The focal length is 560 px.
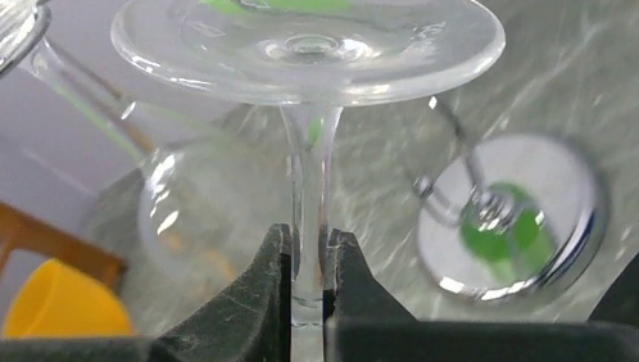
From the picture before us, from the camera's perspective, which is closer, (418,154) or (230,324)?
(230,324)

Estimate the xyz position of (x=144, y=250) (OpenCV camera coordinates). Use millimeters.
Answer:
(-246, 98, 793)

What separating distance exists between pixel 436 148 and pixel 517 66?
10.3cm

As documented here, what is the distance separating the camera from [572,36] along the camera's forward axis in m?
0.468

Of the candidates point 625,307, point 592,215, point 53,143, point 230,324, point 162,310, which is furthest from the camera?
point 53,143

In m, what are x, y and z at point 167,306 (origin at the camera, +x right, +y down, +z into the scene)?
(-0.183, 0.151, 0.679)

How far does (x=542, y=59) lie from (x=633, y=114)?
0.110m

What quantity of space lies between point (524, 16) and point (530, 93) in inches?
3.92

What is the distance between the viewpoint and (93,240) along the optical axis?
0.936 metres

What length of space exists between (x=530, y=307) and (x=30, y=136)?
2.869 feet

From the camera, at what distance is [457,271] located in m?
0.402

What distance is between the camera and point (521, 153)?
41.6 cm

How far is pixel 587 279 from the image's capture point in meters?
0.355

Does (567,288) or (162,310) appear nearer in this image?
(567,288)

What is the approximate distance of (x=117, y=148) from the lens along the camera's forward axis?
0.954 metres

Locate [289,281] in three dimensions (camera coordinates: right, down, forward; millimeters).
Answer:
(-7, 23, 128)

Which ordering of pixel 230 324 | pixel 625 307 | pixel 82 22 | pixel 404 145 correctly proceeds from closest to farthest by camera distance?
pixel 230 324 < pixel 625 307 < pixel 404 145 < pixel 82 22

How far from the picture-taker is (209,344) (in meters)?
0.079

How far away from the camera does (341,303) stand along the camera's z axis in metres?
0.096

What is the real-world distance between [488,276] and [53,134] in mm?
804

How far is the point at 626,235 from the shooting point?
35.2cm

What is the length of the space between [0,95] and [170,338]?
93.6 cm
